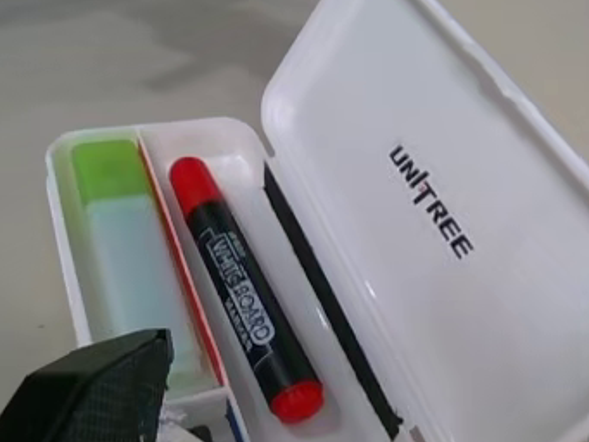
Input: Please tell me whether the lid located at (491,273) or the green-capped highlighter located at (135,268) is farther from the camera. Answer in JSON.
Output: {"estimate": "green-capped highlighter"}
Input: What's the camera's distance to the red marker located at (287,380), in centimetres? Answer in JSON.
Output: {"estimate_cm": 21.2}
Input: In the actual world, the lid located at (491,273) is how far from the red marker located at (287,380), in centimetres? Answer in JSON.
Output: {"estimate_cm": 7.1}
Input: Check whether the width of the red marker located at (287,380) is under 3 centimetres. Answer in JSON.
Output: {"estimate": true}
